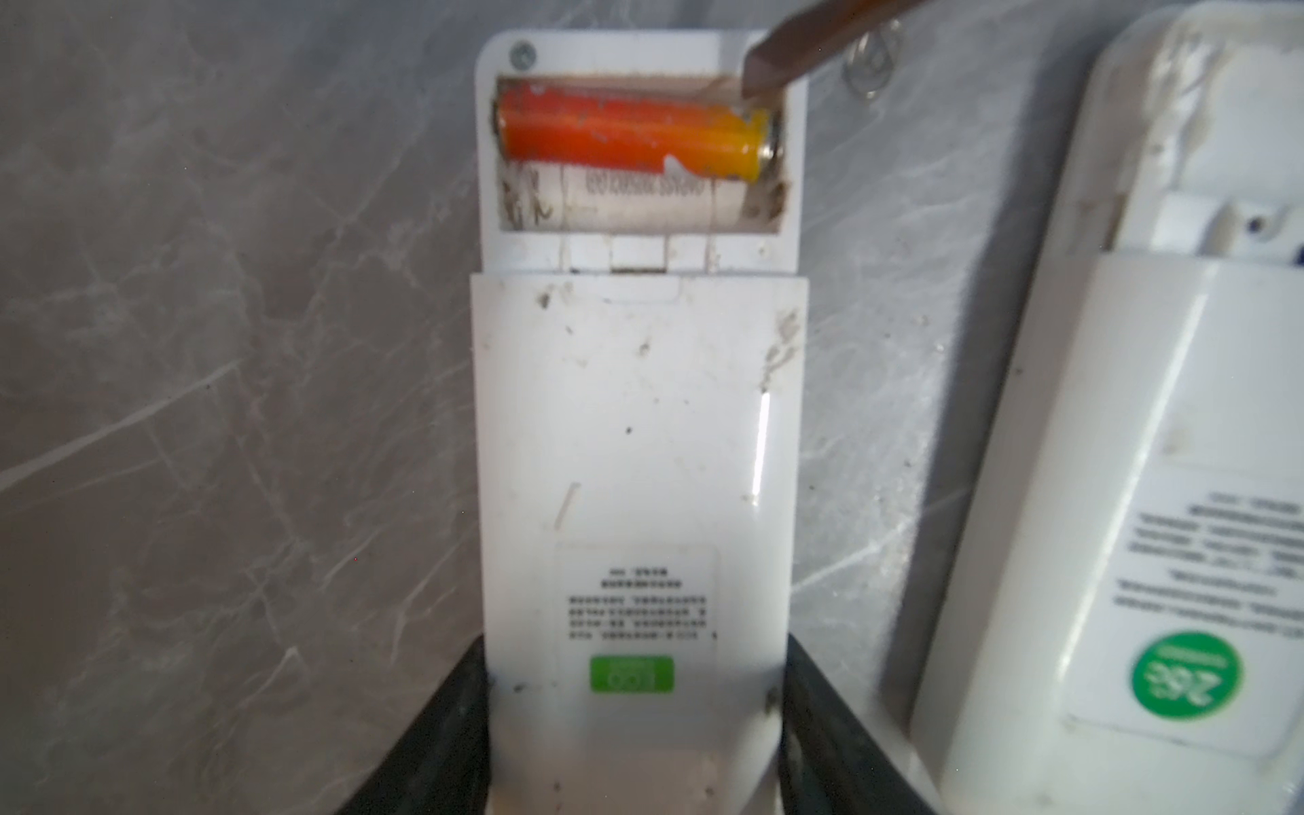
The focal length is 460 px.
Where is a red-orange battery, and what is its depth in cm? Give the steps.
Pixel: (568, 125)
Edge pixels: (495, 118), (777, 145)
Span in the image = sqrt((777 - 495)^2 + (145 - 118)^2) = 283 px
Real span: about 4.5 cm
Depth = focal length * real span / span in the image = 460 * 4.5 / 283 = 7.3 cm
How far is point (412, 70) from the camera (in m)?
0.090
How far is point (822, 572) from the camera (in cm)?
9.5
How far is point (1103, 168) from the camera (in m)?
0.069
